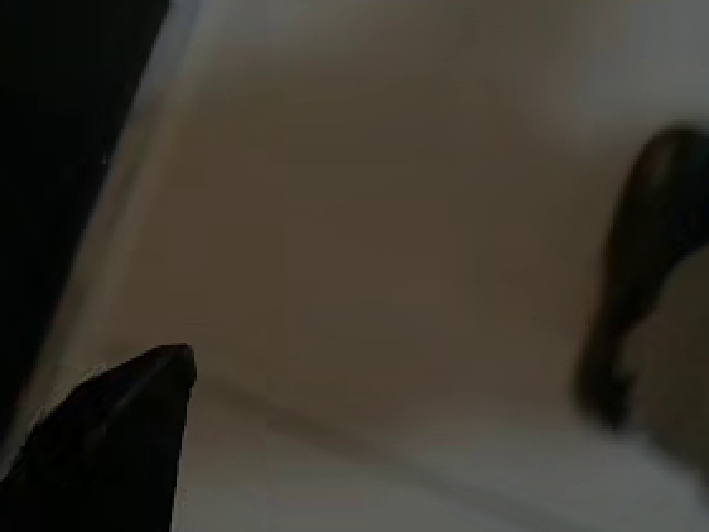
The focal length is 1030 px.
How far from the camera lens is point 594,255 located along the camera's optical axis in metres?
0.623

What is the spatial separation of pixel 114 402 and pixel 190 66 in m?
0.555

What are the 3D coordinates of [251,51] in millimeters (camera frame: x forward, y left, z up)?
(623, 62, 129)

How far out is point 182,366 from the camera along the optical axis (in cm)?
11.1

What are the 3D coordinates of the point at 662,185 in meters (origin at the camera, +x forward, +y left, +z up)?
(0.594, -0.182, 0.048)

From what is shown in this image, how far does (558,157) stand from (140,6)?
267 mm

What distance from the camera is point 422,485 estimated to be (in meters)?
0.659

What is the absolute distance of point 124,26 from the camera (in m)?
0.625

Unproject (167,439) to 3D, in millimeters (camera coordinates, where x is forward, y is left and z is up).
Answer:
(104, 19, -17)

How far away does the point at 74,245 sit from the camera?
25.62 inches

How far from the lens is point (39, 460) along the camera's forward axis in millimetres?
87

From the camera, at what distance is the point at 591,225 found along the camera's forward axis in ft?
2.035

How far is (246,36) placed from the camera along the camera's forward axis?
622 millimetres

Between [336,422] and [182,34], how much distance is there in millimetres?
258

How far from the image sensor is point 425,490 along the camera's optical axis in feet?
2.163
